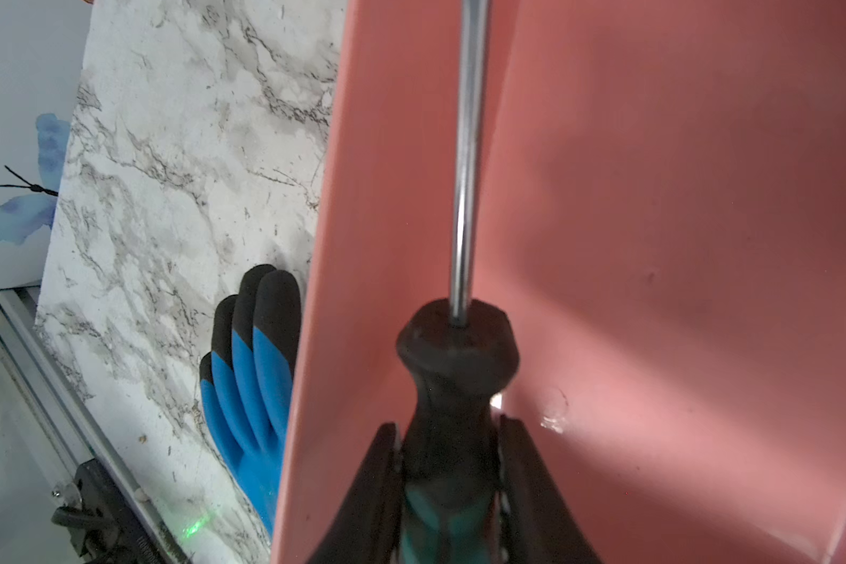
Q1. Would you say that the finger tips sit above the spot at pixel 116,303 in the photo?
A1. no

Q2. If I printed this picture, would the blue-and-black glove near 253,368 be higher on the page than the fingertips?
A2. yes

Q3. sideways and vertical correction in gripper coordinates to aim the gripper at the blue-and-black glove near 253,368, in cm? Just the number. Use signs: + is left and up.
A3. [8.7, -3.5]

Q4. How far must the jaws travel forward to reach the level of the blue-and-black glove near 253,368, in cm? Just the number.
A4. 6.1

